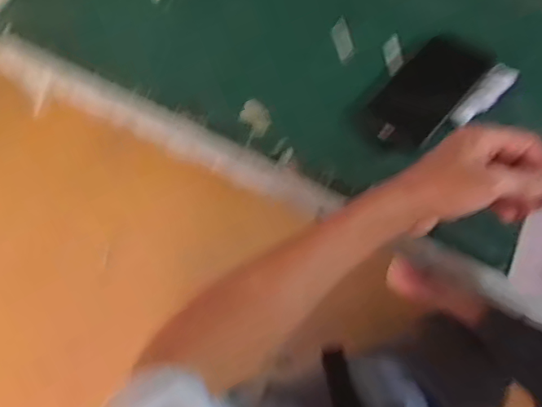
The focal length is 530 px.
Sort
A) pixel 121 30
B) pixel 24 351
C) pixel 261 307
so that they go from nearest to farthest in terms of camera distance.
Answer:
1. pixel 261 307
2. pixel 121 30
3. pixel 24 351

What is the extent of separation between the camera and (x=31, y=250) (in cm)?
112.8

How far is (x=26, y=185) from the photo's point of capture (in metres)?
1.153

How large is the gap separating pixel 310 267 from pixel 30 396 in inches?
35.58

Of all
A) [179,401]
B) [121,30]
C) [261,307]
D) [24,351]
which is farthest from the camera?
[24,351]

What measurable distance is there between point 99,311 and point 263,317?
82.6 cm

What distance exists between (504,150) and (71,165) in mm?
953

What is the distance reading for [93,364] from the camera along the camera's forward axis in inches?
43.70

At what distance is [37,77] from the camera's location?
58.5 cm

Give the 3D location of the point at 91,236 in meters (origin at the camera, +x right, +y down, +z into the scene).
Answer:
(-0.409, 0.074, 1.152)

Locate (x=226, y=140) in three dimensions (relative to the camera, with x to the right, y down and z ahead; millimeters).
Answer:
(-49, -67, 561)

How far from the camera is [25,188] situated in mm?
1152

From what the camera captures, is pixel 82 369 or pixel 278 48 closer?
pixel 278 48

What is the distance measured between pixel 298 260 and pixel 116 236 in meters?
0.820

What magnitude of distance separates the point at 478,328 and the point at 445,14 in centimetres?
41.3

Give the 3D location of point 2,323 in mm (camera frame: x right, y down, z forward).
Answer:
(-589, 264, 1085)

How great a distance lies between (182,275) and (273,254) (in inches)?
31.23

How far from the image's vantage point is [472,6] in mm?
721

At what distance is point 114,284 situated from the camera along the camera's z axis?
115.6 centimetres

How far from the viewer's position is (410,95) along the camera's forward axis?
2.046ft

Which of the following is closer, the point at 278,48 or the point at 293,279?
the point at 293,279

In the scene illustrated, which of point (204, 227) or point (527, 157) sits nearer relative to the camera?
point (527, 157)

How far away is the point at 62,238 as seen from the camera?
1143 millimetres
